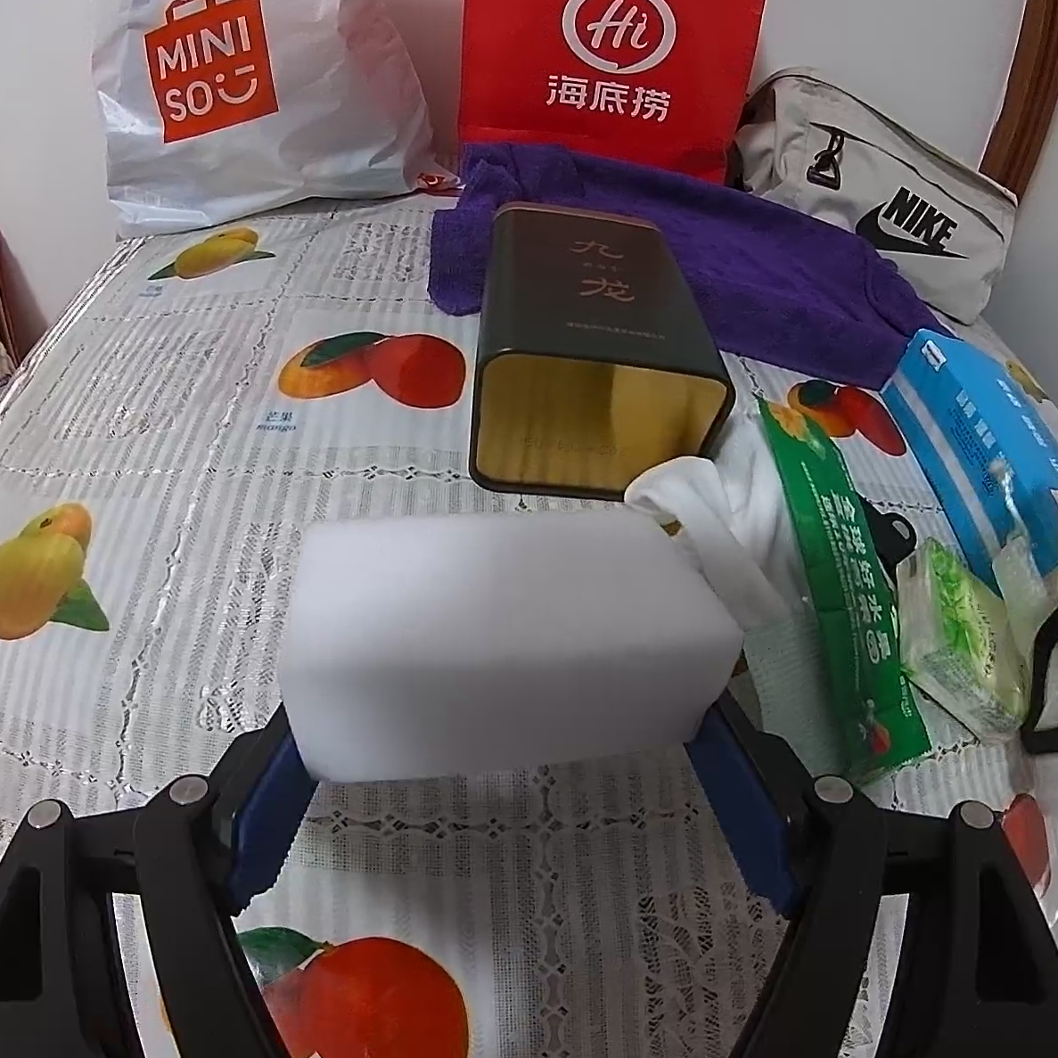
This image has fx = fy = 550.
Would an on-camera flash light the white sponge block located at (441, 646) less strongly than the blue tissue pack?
no
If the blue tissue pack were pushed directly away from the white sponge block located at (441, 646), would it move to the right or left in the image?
right
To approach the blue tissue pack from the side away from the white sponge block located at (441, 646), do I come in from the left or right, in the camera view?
right
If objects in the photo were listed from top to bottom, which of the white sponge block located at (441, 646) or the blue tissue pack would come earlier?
the blue tissue pack
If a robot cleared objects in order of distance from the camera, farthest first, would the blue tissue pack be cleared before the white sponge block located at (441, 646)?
yes
